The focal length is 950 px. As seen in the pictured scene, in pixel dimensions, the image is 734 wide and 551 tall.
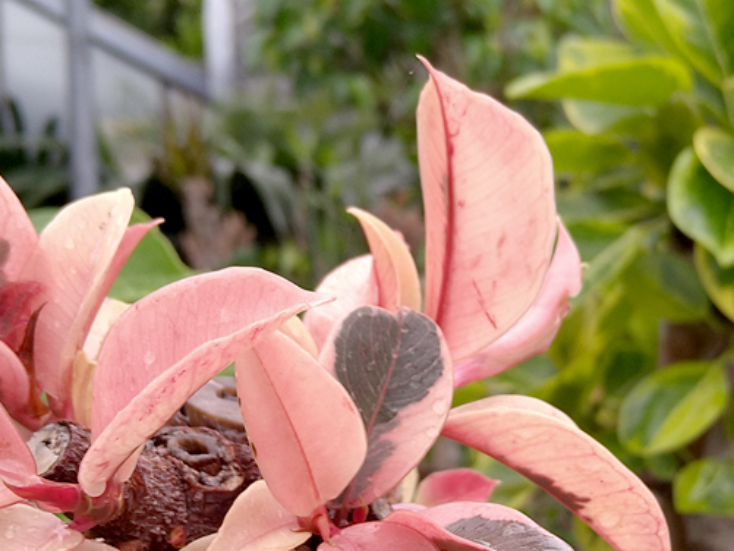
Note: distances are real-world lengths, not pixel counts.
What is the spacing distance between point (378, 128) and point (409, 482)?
7.35ft

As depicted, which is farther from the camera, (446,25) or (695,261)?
(446,25)

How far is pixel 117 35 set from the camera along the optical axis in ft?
10.7

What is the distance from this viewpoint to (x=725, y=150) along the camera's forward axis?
0.60m

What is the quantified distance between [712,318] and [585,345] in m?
0.09

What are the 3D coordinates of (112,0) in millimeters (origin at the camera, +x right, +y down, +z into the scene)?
(-907, -969, 3388)

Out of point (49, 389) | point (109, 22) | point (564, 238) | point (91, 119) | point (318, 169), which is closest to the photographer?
point (49, 389)

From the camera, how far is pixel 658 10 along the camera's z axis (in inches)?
25.5

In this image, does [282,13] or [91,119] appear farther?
[282,13]

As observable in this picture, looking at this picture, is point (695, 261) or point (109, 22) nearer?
point (695, 261)

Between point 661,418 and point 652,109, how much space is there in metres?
0.21

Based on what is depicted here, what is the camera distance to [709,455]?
25.7 inches

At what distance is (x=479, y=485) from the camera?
9.5 inches

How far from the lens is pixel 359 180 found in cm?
195

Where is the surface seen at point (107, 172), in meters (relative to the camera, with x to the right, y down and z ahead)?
(-0.66, -0.26, 2.40)

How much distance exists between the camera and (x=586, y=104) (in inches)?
27.2

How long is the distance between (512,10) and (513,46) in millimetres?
151

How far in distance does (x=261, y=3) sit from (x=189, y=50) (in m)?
1.06

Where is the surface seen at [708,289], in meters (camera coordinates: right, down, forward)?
(0.21, 0.01, 0.61)

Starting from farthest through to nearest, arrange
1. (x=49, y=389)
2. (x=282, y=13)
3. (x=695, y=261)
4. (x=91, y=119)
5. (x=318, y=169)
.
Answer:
(x=282, y=13) → (x=318, y=169) → (x=91, y=119) → (x=695, y=261) → (x=49, y=389)

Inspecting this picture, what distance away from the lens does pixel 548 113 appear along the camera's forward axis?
2010 mm

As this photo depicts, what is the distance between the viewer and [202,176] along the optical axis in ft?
7.28

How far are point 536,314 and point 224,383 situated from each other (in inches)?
3.1
